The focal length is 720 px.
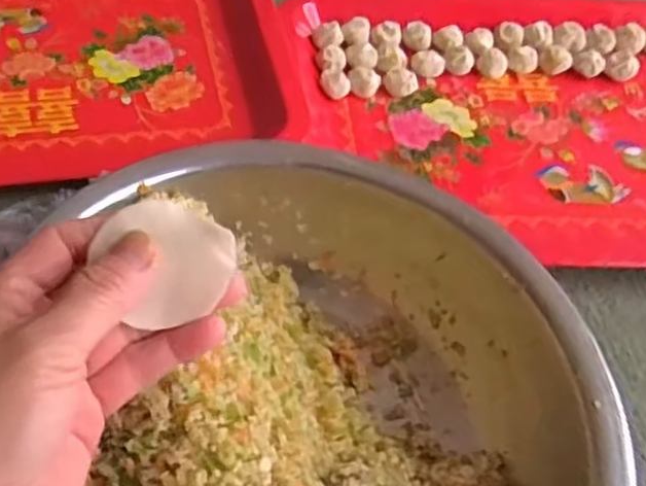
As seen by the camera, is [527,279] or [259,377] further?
[527,279]

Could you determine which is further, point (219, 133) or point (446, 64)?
point (446, 64)

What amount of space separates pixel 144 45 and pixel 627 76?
0.371 metres

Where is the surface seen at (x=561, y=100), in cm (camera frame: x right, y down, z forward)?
(17.3, -10.7, 58.4)

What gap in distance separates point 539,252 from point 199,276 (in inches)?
11.24

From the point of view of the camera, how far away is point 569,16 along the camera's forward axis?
0.616m

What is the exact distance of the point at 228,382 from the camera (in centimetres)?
30.3

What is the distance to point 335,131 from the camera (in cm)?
52.4

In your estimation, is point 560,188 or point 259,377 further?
point 560,188

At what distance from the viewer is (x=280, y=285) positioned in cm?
40.5

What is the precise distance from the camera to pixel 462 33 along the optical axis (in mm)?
593

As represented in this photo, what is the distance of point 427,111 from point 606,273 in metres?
0.168

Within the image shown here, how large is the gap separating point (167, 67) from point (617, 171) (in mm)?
329

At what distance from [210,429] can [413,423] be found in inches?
5.78

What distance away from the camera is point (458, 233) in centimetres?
39.2

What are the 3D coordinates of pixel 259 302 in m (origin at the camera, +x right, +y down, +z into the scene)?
(-0.036, 0.032, 0.383)

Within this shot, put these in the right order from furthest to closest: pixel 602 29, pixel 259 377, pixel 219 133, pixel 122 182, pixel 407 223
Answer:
1. pixel 602 29
2. pixel 219 133
3. pixel 407 223
4. pixel 122 182
5. pixel 259 377

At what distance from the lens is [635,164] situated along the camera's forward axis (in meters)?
0.552

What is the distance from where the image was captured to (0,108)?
0.477 metres

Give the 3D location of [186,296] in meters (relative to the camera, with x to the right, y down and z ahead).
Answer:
(-0.051, 0.019, 0.256)

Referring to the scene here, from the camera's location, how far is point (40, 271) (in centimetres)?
23.9

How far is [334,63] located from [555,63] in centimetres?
17.1

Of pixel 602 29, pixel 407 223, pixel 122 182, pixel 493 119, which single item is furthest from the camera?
pixel 602 29
